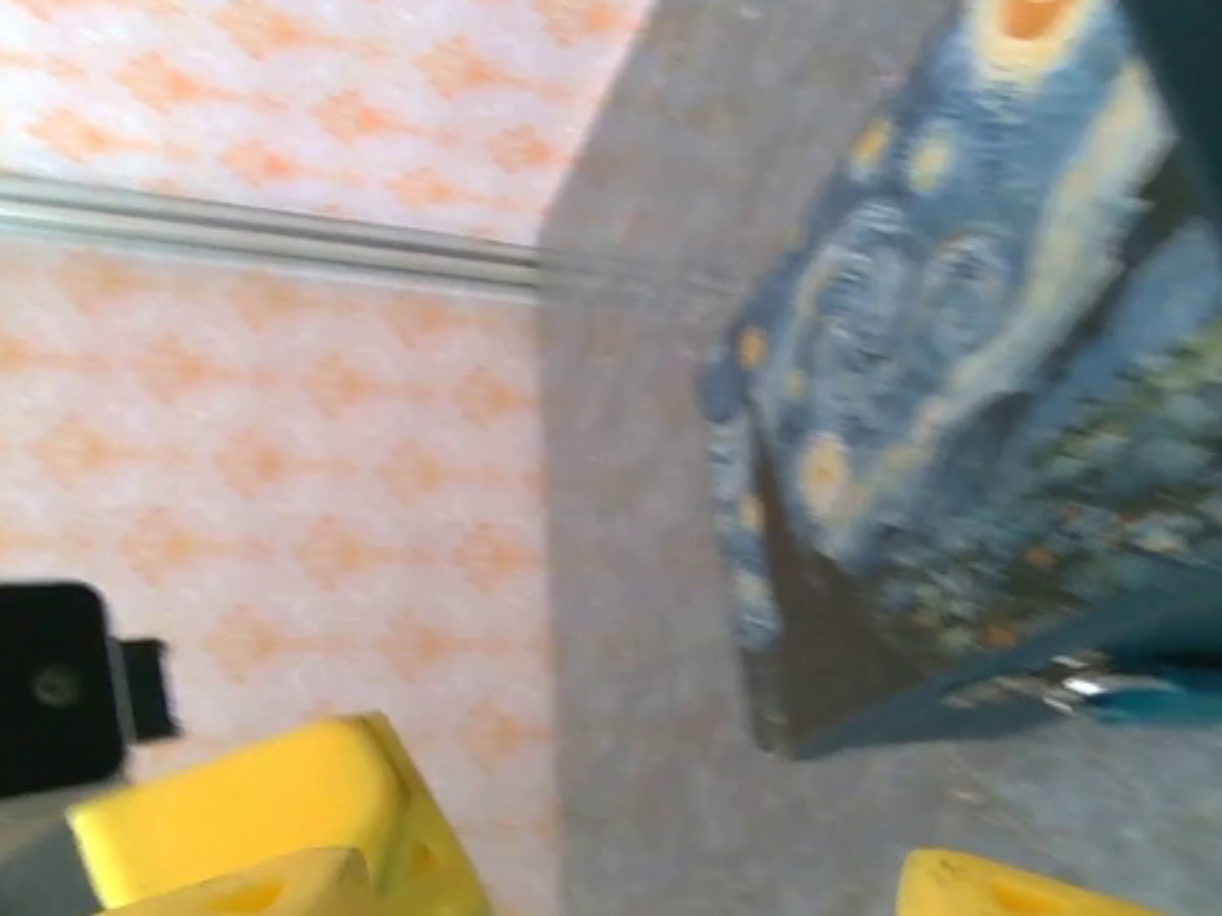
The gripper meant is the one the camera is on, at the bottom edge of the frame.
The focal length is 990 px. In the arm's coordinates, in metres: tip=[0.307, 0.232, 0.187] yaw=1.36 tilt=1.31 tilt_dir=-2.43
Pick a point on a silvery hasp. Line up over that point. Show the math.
Silvery hasp: pixel (1079, 681)
Spot straight below the gripper: right of the image
Gap right in the image ~ -0.074 m
Gap up in the image ~ 0.022 m
Image right, in the arm's axes = (cos(yaw), sin(yaw)) = (cos(1.36), sin(1.36)) = (0.209, 0.978)
Image up, in the arm's axes = (-sin(yaw), cos(yaw)) = (-0.978, 0.209)
Move = gap right * image right + gap up * image up = -0.074 * (0.209, 0.978) + 0.022 * (-0.978, 0.209) = (-0.037, -0.068) m
Target = tip + move = (0.307, 0.232) + (-0.037, -0.068) = (0.270, 0.164) m
Length of the move = sqrt((-0.037)**2 + (-0.068)**2) = 0.077 m
Lined up before moving (within 0.02 m)? 0.077 >= 0.02, so no
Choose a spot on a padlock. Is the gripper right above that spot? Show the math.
Padlock: pixel (1175, 681)
Spot straight below the gripper: right of the image
Gap right in the image ~ -0.068 m
Gap up in the image ~ 0.021 m
Image right, in the arm's axes = (cos(yaw), sin(yaw)) = (cos(1.36), sin(1.36)) = (0.209, 0.978)
Image up, in the arm's axes = (-sin(yaw), cos(yaw)) = (-0.978, 0.209)
Move = gap right * image right + gap up * image up = -0.068 * (0.209, 0.978) + 0.021 * (-0.978, 0.209) = (-0.035, -0.062) m
Target = tip + move = (0.307, 0.232) + (-0.035, -0.062) = (0.272, 0.170) m
Length of the move = sqrt((-0.035)**2 + (-0.062)**2) = 0.071 m
Lined up (within 0.02 m)? 0.071 >= 0.02, so no
